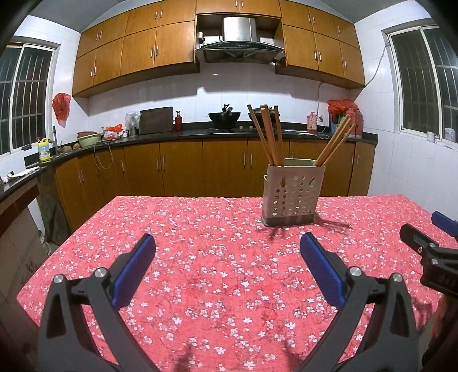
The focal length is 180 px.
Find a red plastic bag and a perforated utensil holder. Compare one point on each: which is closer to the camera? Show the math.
Red plastic bag: pixel (336, 106), depth ~ 171.9 cm
Perforated utensil holder: pixel (291, 186), depth ~ 35.7 cm
Depths: 35.7 < 171.9
Closer to the camera: perforated utensil holder
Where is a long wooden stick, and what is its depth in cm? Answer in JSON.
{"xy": [264, 110], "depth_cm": 26.5}
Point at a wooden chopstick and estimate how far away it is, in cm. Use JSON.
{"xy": [250, 109], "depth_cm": 29.3}
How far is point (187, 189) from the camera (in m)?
1.583
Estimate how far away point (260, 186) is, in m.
1.605
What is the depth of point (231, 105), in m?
1.859
